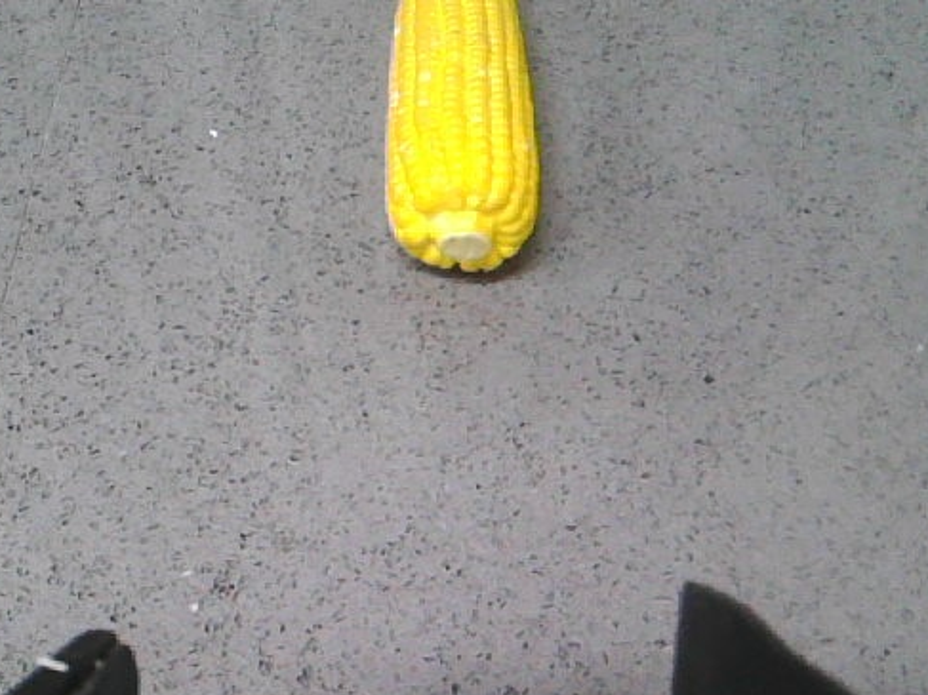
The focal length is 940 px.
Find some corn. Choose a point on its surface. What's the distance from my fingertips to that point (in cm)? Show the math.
Where the fingertips would meet: pixel (418, 692), depth ~ 11.7 cm
Corn: pixel (462, 119), depth ~ 30.5 cm
Ahead = object depth - fingertip depth = 30.5 - 11.7 = 18.8 cm
Right of the fingertips ~ 1.9 cm
Down from the fingertips ~ -13.4 cm
Straight-line distance = sqrt(ahead**2 + right**2 + down**2) = sqrt(18.8**2 + 1.9**2 + (-13.4)**2) = 23.2 cm
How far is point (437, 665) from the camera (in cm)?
26.2
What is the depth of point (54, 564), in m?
0.275
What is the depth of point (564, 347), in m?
0.316
